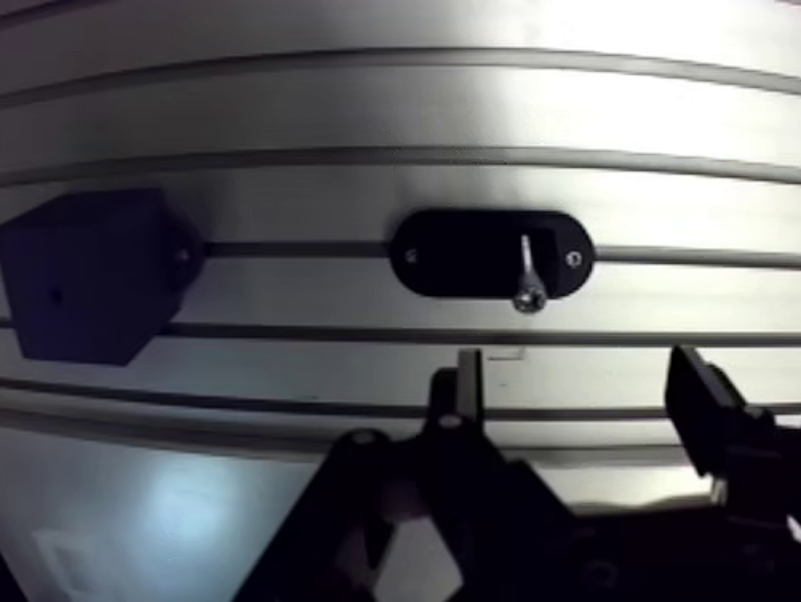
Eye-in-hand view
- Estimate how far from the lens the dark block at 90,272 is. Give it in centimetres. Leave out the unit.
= 25.0
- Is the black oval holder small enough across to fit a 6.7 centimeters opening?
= yes
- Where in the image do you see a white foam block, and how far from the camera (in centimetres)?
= can't see any white foam block
